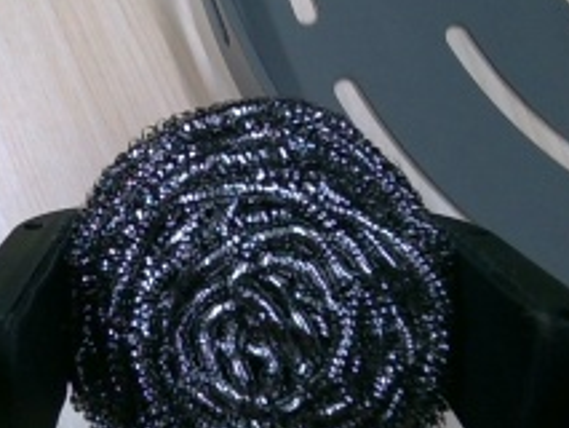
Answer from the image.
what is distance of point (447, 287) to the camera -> Approximately 7.6 centimetres
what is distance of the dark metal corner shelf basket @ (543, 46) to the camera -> Approximately 20.2 centimetres
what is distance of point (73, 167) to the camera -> Approximately 18.0 centimetres
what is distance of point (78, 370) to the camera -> Approximately 7.2 centimetres
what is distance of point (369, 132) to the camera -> Approximately 19.3 centimetres
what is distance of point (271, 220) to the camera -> Approximately 6.8 centimetres
